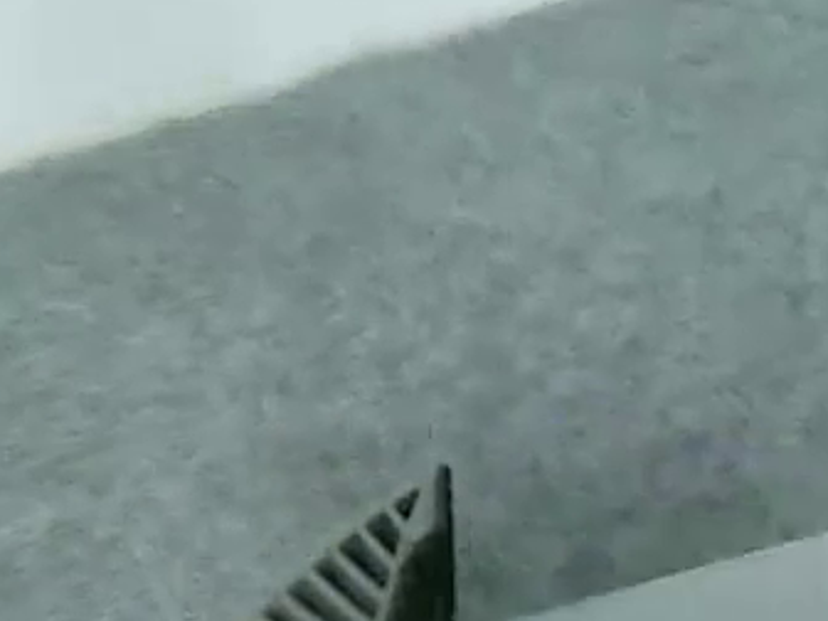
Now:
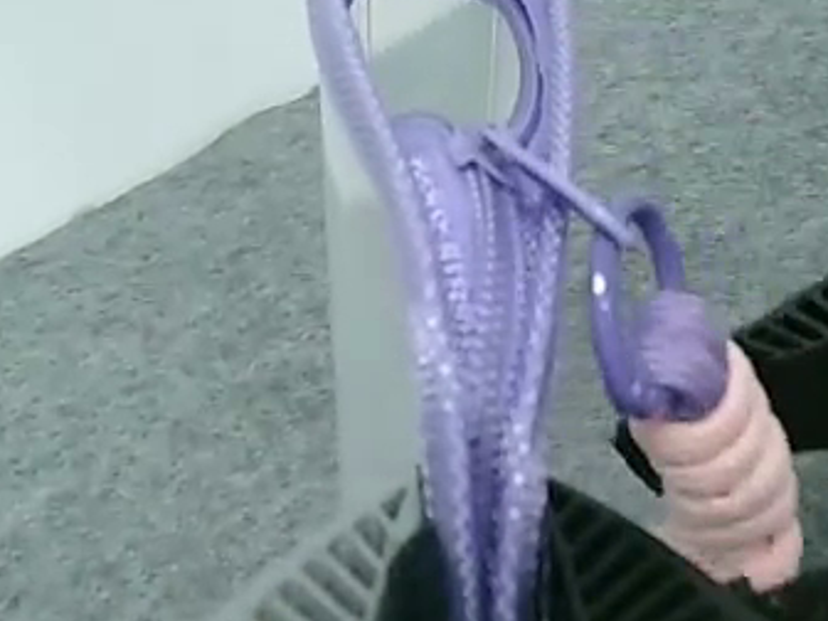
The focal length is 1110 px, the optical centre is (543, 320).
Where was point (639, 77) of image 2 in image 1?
[807, 158]
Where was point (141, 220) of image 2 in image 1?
[225, 159]
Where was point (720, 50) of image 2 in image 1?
out of view
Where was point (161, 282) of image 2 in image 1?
[230, 256]
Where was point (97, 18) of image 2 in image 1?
out of view
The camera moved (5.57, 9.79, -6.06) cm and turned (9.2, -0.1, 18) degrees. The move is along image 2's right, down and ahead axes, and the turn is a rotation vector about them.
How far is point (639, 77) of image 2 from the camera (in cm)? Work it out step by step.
Match in image 1: (807, 158)
Lens distortion: small
Without the rotation = (807, 158) rotated by (-9.2, 0.1, -18) degrees = (770, 262)
Parallax in y = 262 − 77 = 185 px
Pixels from centre = 262 − 320 = -58 px
Depth = (focal length × move down − pixels from centre × move ahead) / parallax = (1110 × 9.79 − (-58) × (-6.06)) / 185 = (10866.9 − 351.48) / 185 = 10515.42 / 185 = 56.8 cm
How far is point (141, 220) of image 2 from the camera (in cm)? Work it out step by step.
Match in image 1: (225, 159)
Lens distortion: small
Without the rotation = (225, 159) rotated by (-9.2, 0.1, -18) degrees = (222, 441)
Parallax in y = 441 − 220 = 221 px
Pixels from centre = 441 − 320 = 121 px
Depth = (focal length × move down − pixels from centre × move ahead) / parallax = (1110 × 9.79 − 121 × (-6.06)) / 221 = (10866.9 − (-733.26)) / 221 = 11600.16 / 221 = 52.5 cm
